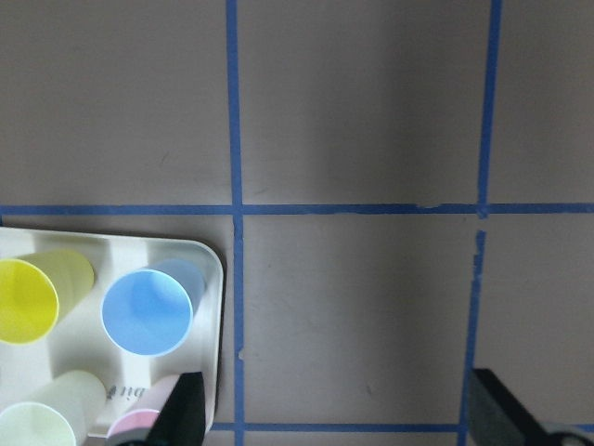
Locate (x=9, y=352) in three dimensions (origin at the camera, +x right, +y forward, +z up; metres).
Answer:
(-0.305, 0.451, -0.134)

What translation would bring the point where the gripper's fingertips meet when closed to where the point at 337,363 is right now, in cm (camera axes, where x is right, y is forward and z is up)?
(2.7, 29.0, -8.8)

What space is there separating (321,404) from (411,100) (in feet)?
1.059

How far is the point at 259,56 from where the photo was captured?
15.68 inches

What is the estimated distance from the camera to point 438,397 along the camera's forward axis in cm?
45.5

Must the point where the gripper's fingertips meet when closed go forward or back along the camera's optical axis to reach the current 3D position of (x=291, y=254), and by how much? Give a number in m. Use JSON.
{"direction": "forward", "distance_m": 0.270}

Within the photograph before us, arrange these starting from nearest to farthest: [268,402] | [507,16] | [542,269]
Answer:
[507,16] < [542,269] < [268,402]

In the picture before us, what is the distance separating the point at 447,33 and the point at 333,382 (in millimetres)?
360

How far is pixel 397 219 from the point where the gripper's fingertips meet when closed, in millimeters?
283

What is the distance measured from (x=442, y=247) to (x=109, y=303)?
31.2cm

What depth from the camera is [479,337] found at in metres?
0.443

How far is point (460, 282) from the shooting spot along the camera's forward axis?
1.421 feet

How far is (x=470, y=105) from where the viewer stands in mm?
404

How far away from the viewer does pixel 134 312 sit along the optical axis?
391 millimetres

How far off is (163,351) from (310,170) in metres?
0.208

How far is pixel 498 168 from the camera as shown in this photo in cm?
41.3

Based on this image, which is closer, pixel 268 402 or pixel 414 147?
pixel 414 147

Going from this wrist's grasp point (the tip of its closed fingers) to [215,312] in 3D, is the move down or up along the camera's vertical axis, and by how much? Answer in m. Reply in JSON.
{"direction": "down", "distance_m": 0.032}

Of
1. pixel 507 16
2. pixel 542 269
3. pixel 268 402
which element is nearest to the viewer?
pixel 507 16

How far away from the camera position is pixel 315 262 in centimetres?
43.2

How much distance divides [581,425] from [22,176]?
0.632 meters

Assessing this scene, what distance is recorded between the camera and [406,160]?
0.413 m

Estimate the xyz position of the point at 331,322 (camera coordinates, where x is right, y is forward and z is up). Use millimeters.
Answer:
(33, 442, -101)

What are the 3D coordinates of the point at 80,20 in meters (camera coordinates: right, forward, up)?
(-0.202, 0.395, 0.188)

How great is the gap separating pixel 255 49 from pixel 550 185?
310 millimetres

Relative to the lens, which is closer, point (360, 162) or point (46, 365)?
point (360, 162)

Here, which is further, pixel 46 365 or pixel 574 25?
pixel 46 365
